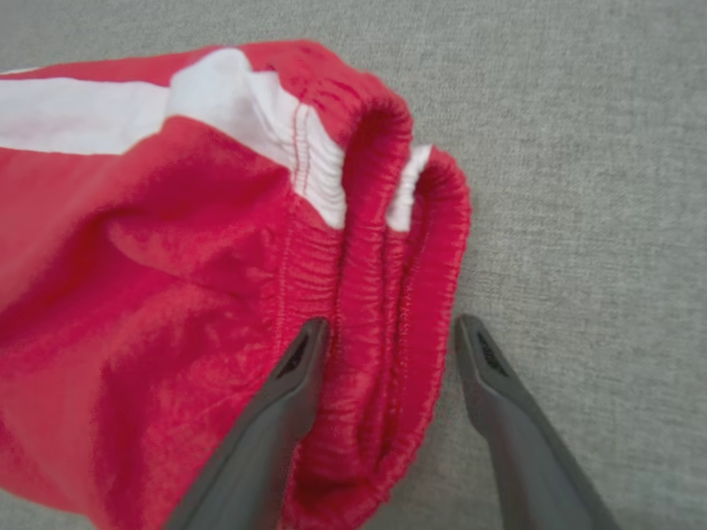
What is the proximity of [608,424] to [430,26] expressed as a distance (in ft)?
0.451

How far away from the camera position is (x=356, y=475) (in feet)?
0.298

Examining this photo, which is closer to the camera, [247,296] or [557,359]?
[557,359]

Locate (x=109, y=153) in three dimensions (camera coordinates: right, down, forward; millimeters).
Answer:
(-89, -41, 143)

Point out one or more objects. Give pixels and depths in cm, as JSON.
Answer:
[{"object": "waistband", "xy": [388, 243], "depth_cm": 9.9}]

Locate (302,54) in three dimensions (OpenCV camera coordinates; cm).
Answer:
(-1.3, -5.4, 9.8)

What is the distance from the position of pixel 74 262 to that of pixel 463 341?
116 millimetres

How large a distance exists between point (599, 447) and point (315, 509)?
72 millimetres

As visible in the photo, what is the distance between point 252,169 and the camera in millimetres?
103

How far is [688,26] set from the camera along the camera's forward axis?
10.3 centimetres

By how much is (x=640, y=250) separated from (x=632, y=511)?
0.205 ft

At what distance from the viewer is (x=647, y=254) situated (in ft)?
0.281

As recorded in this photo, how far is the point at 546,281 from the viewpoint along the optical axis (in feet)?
0.298

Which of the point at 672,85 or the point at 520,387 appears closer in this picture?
the point at 520,387

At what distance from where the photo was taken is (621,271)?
0.283 ft

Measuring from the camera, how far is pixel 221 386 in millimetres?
110

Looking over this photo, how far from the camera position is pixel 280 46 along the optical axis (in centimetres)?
10.0

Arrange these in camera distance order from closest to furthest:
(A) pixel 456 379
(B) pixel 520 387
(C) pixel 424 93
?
(B) pixel 520 387 → (A) pixel 456 379 → (C) pixel 424 93
